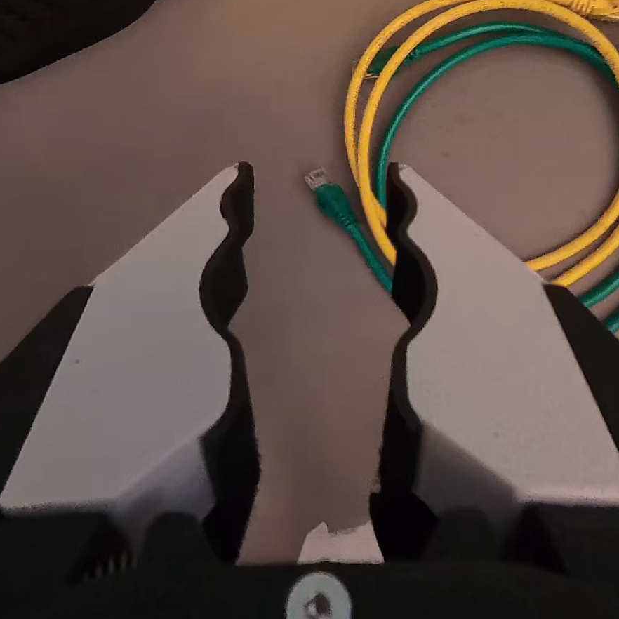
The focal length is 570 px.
What distance separates point (116, 515) from the camera? Give it in centimetres. Leave out the unit.
6.9
Does point (273, 498) fall at a range of less than 14 cm from the camera? (Y/N)
N
Tell me how far into the scene point (51, 532) sits, measured from the camera. Give it in centimetres. Leave out the unit.
6.6
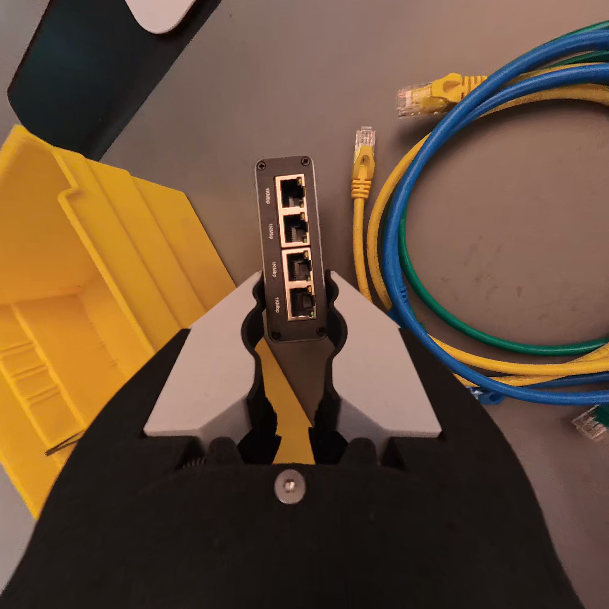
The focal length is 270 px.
What distance separates point (165, 242) from the camera? Give it in centimetres. Leave out the unit.
16.3
Does point (551, 517) fall at a range of less than 30 cm from the camera? (Y/N)
Y
Tell me how far into the scene point (471, 241) sits, measured from the camera. Give it in centimetres. Leave out the unit.
15.6
